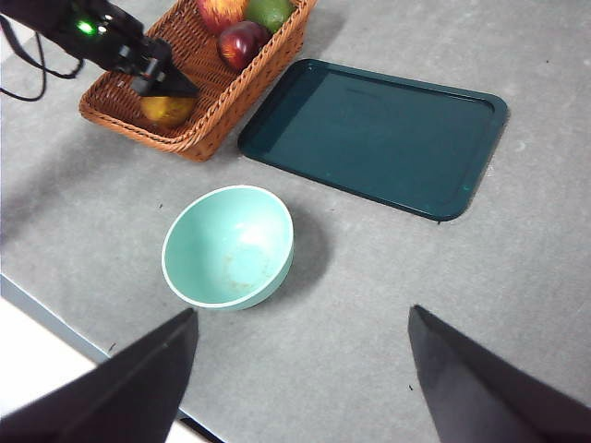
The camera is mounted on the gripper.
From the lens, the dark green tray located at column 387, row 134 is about 0.450 metres away.
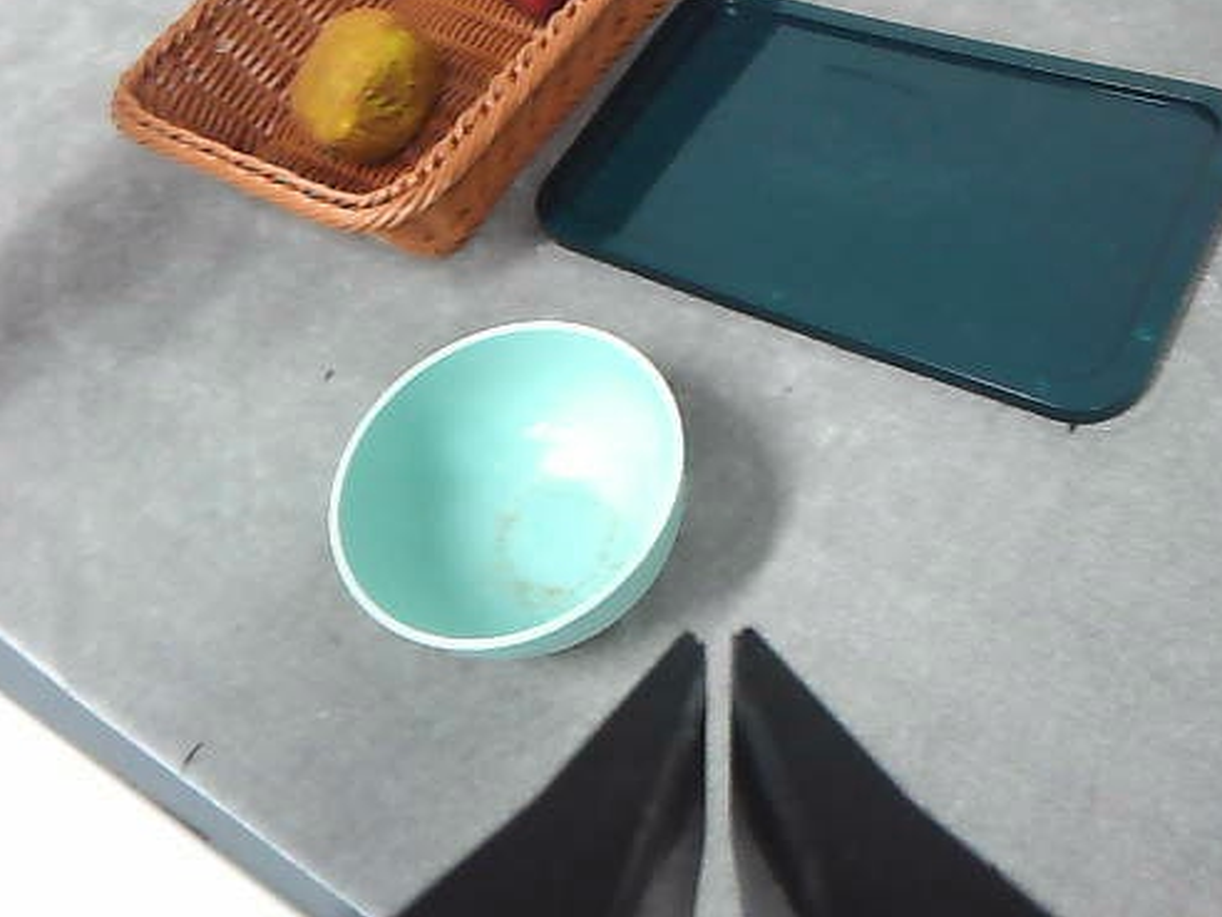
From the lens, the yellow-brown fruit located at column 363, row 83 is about 0.481 metres away.
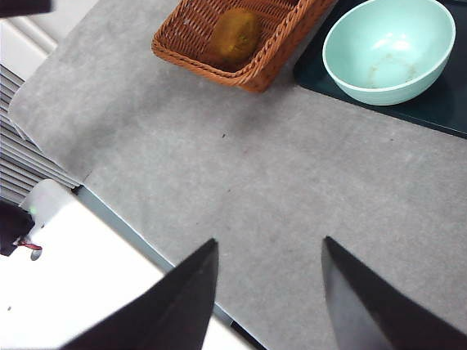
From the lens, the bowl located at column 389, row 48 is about 0.402 metres away.
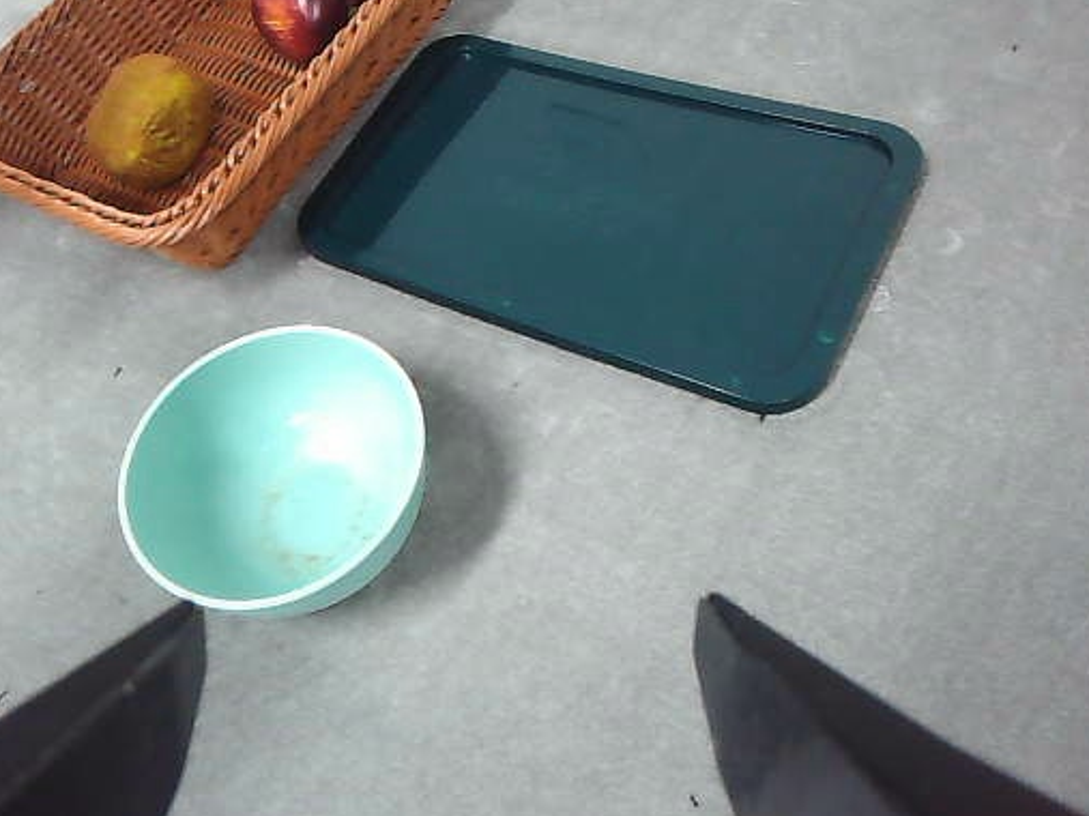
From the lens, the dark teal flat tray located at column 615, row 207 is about 0.457 metres away.
